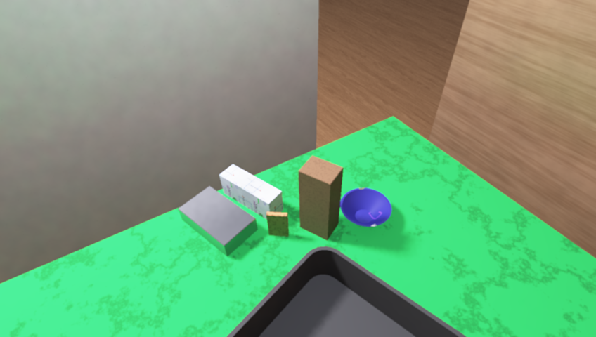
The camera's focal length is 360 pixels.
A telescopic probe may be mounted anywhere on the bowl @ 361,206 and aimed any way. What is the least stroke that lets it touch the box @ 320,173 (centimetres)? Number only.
0.5

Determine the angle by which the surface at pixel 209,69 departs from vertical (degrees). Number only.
0

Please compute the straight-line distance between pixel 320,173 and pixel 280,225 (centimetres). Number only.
12.5

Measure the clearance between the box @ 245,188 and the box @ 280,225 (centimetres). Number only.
2.0

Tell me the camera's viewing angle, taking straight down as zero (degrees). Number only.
46

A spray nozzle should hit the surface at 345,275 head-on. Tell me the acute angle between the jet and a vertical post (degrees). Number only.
90

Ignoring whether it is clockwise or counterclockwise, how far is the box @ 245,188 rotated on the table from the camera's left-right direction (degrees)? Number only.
37

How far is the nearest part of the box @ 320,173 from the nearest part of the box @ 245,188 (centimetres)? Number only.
4.6

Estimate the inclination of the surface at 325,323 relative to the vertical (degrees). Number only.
90

